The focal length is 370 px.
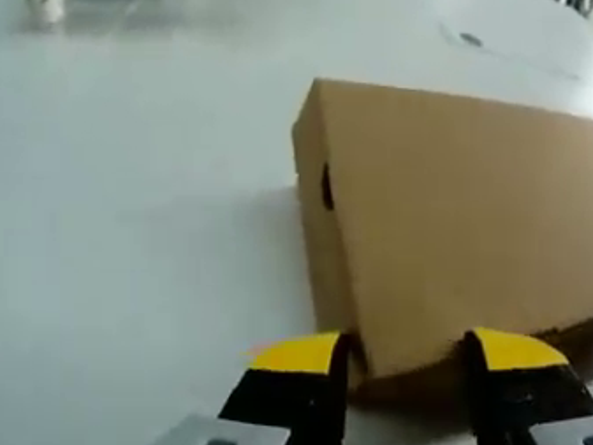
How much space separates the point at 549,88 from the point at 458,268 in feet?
1.529

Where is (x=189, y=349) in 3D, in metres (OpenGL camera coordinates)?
(-0.063, -0.070, -0.195)

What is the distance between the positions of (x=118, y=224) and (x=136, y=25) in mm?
277

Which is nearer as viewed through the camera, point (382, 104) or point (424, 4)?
point (382, 104)

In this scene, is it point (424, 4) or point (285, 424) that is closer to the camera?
point (285, 424)

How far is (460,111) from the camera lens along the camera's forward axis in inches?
6.91

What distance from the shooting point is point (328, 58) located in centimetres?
37.2

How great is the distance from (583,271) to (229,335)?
0.611 feet

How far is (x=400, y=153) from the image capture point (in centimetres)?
15.7

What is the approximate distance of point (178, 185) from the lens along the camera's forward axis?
0.842 ft

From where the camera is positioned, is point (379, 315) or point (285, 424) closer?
point (285, 424)

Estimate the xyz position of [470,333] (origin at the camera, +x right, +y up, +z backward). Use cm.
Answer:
(5.3, -3.7, -10.7)

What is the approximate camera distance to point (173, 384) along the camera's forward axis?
0.182 metres

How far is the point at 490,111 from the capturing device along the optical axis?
0.179m

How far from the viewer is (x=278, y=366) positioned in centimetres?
9.8

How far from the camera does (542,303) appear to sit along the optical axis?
0.413 feet

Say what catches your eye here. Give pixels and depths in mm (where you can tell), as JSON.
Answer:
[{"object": "cardboard shoe box", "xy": [486, 217], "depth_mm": 144}, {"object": "white worktop", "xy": [65, 208]}]

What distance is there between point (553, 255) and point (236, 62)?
327mm
